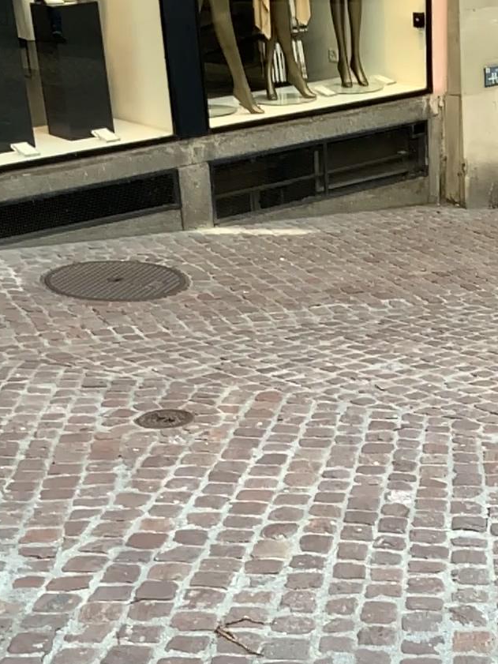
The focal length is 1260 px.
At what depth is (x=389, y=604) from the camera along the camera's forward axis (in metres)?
2.92

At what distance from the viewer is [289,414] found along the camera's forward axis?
4284mm

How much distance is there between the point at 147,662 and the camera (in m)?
2.69

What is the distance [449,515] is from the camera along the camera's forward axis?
3.40m

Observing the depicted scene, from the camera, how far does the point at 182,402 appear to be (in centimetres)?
444
